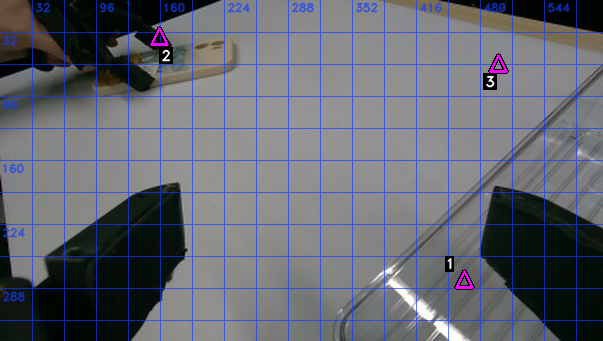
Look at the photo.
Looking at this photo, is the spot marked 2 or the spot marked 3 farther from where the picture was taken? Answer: The spot marked 2
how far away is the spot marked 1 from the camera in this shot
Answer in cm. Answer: ~17.0 centimeters
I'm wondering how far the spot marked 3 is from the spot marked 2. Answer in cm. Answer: ~40.1 centimeters
